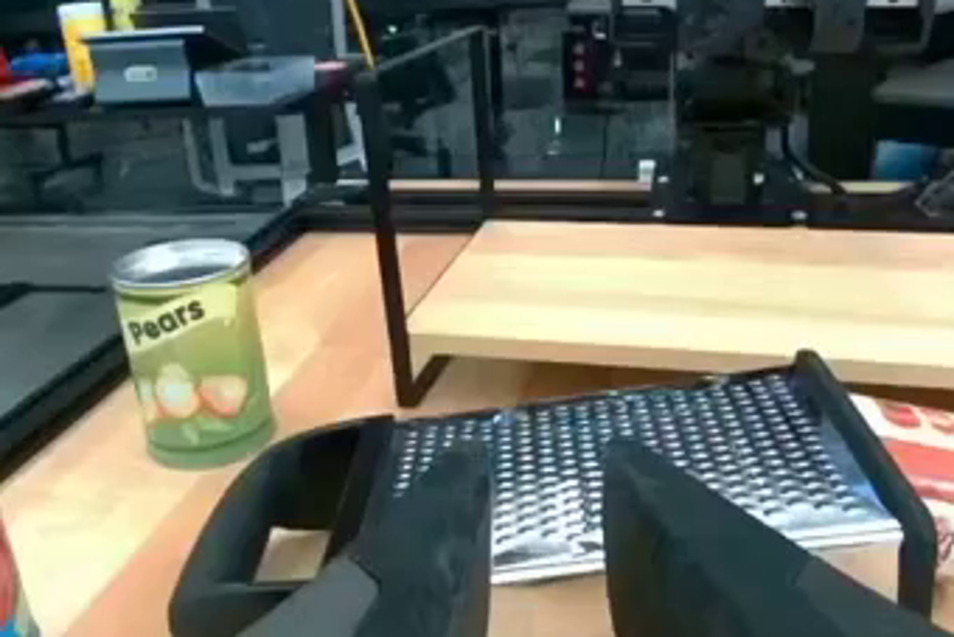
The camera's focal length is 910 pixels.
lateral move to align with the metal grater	Right: 88 mm
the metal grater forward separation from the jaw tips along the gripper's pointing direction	195 mm
